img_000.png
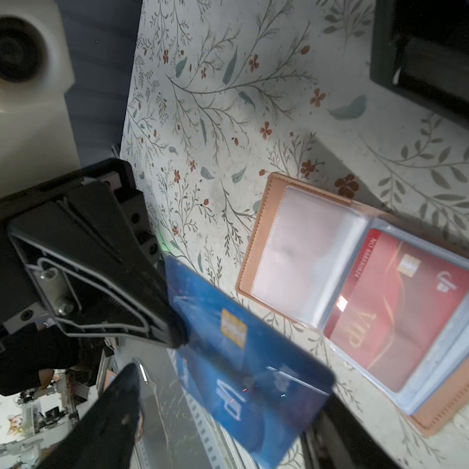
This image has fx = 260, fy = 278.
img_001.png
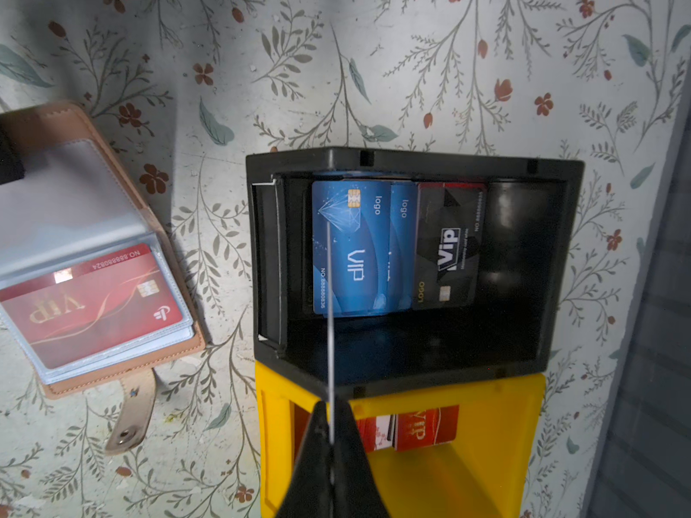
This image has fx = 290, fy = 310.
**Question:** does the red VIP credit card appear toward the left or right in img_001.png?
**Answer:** Left

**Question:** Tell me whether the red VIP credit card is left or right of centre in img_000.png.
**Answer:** Right

